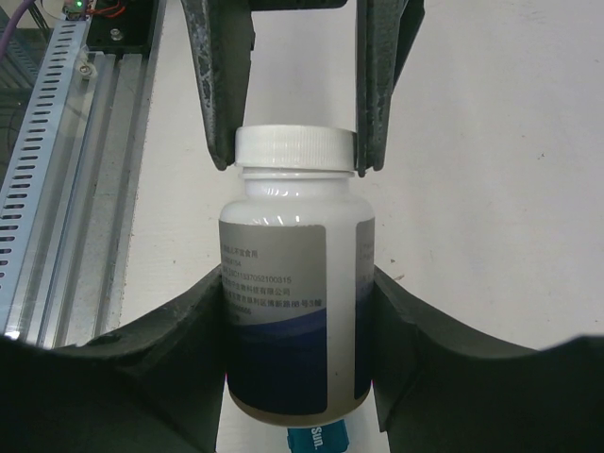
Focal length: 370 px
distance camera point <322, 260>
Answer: 4.0 in
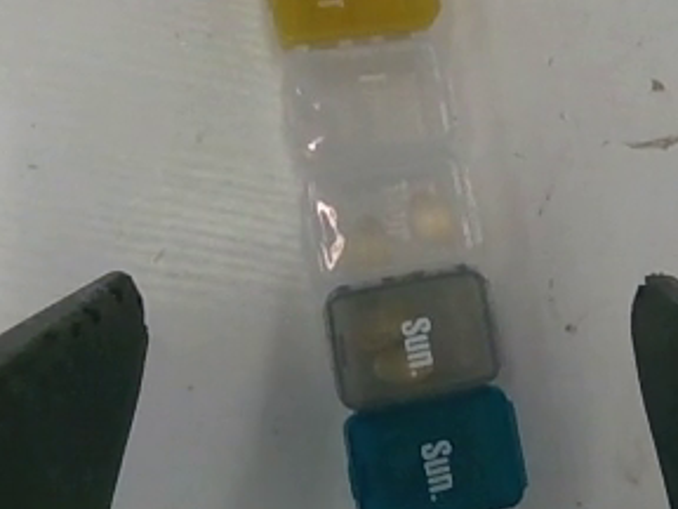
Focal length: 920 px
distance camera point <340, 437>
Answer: 9.1 in
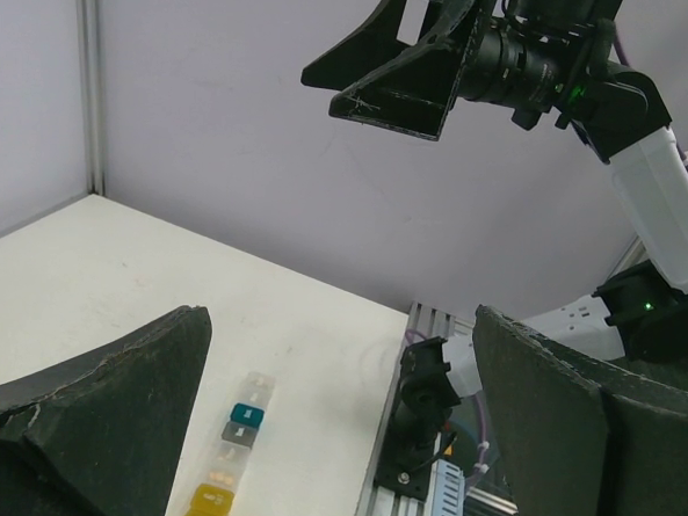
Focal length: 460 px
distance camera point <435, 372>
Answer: 21.3 in
